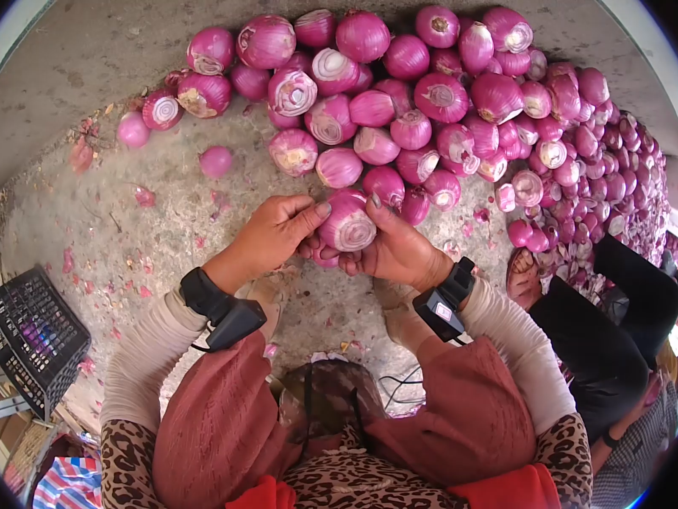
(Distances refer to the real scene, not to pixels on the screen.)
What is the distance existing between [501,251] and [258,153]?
0.585m

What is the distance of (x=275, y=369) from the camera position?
1.898 ft

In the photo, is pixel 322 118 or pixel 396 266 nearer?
pixel 396 266

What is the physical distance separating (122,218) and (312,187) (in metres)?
0.421

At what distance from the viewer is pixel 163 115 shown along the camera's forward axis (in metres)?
0.327

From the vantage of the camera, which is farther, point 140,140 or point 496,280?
point 496,280

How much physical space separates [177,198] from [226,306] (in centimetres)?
30.6

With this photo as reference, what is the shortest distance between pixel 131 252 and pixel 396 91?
605mm

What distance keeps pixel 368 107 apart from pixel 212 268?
0.312 meters

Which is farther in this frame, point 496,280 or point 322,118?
point 496,280

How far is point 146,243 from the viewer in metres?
0.439

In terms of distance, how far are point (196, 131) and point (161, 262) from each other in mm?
280

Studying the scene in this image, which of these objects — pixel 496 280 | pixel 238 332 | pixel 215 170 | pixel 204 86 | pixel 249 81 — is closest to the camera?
pixel 238 332

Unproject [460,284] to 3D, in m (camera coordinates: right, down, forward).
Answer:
(0.145, 0.036, 0.287)

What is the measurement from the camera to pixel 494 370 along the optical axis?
0.764ft

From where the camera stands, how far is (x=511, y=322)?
264 millimetres

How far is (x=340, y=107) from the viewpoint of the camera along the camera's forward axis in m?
0.346

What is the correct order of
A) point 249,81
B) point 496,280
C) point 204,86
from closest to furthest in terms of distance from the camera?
1. point 204,86
2. point 249,81
3. point 496,280

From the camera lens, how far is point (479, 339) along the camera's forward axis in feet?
0.936

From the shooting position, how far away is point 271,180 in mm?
443

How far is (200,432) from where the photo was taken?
153 millimetres

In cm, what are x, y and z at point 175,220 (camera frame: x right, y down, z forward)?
(-31.9, -6.5, 43.6)

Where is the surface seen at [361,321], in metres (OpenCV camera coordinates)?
(0.051, 0.146, 0.556)
